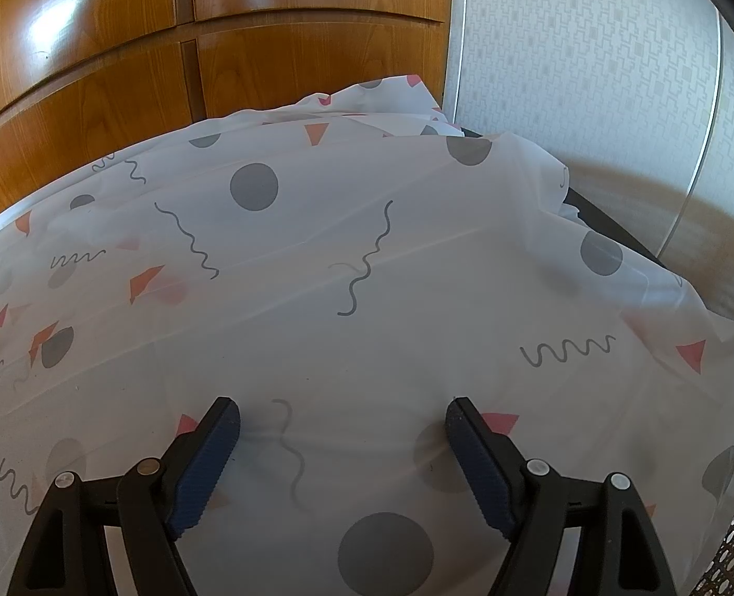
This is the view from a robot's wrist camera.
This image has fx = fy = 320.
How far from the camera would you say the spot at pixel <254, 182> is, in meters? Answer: 0.178 m
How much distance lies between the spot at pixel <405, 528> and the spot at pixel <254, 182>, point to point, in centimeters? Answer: 19.1 cm
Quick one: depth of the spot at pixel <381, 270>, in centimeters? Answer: 16.7 cm
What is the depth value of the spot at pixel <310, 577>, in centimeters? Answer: 7.0 cm
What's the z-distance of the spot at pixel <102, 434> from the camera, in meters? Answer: 0.092 m
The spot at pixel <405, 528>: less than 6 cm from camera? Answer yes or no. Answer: No
